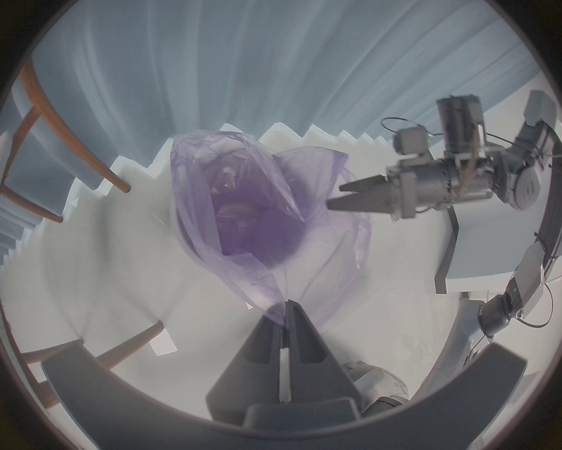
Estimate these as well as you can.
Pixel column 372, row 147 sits 79.4 cm from the camera.
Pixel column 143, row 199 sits 35.7 cm from the camera.
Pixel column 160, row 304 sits 31.4 cm from the camera.
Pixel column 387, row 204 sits 12.4 cm from the camera.
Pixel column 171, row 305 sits 32.5 cm from the camera.
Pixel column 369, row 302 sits 54.3 cm from the camera.
